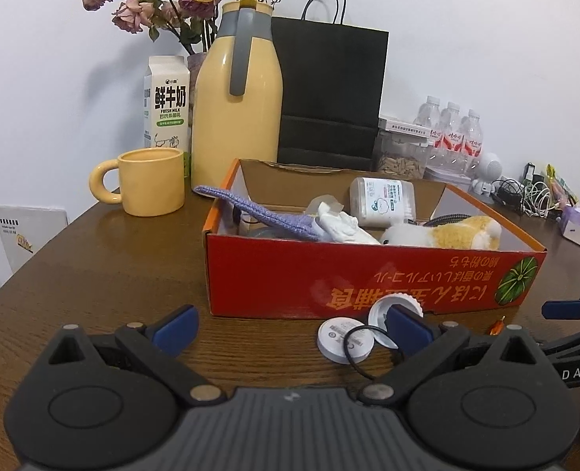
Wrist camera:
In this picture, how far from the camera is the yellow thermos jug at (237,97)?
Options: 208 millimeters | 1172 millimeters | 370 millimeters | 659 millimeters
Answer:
370 millimeters
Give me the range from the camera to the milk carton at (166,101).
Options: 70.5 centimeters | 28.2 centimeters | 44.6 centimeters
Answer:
44.6 centimeters
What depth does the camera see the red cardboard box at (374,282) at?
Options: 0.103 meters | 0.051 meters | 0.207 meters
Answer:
0.207 meters
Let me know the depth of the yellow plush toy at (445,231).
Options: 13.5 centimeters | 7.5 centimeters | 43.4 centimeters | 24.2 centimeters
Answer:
24.2 centimeters
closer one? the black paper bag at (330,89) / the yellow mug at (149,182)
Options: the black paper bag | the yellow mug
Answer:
the yellow mug
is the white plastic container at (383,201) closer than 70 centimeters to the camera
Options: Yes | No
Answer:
Yes
